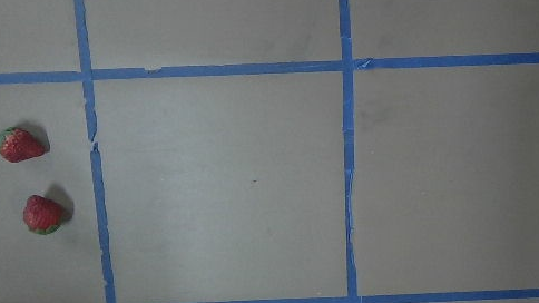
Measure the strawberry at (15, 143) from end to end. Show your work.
True size ≈ 3.2 cm
Edge pixels: (3, 131), (29, 157)
Size in the image = sqrt((29 - 3)^2 + (157 - 131)^2) = 37 px
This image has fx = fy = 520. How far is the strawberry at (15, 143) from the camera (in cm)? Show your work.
Depth = focal length * true size / size in the image = 520 * 3.2 / 37 = 45.0 cm
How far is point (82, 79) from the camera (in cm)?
48.2
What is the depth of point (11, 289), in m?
0.517
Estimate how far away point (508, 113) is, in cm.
49.6
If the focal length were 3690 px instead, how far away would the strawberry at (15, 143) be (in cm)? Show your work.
Depth = focal length * true size / size in the image = 3690 * 3.2 / 37 = 319.1 cm
